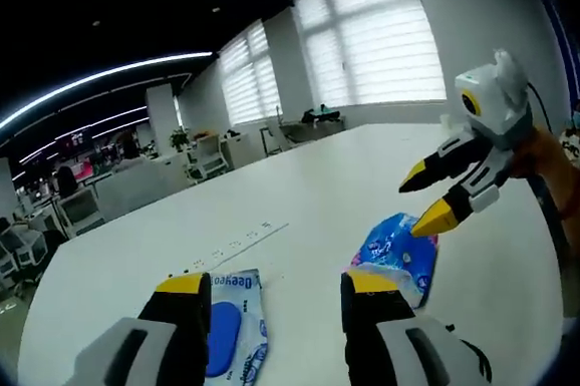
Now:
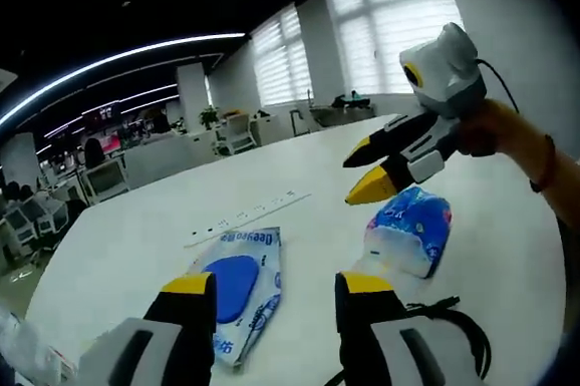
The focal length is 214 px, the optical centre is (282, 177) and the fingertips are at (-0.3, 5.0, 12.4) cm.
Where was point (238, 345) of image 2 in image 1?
out of view
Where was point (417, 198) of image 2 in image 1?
[402, 224]
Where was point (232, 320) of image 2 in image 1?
[222, 373]
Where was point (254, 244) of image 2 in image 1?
[233, 288]
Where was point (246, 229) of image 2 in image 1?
[223, 271]
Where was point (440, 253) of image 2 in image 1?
[429, 281]
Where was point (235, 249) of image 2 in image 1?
[214, 294]
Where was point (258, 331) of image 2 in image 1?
[250, 383]
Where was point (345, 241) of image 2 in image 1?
[327, 278]
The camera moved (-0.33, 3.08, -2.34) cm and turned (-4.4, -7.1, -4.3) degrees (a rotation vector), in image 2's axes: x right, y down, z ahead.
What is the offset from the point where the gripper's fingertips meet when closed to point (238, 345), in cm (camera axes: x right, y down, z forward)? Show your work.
Same point in image 1: out of view, so can't triangulate
Estimated depth: about 15.2 cm
Right of the camera: about -4.1 cm
Down from the camera: about 15.9 cm
Offset = (right, down, depth) - fingertips = (-4.1, 15.9, 15.2) - (-0.3, 5.0, 12.4) = (-3.8, 10.9, 2.8) cm
If I closed now, would that point be between the fingertips? no
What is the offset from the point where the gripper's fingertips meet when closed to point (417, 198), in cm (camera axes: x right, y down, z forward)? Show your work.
Same point in image 1: (402, 224)
Lens distortion: too large to triangulate
Estimated depth: about 25.7 cm
Right of the camera: about 19.3 cm
Down from the camera: about 2.9 cm
Offset = (right, down, depth) - fingertips = (19.3, 2.9, 25.7) - (-0.3, 5.0, 12.4) = (19.6, -2.1, 13.3) cm
If I closed now, would that point be between the fingertips? no
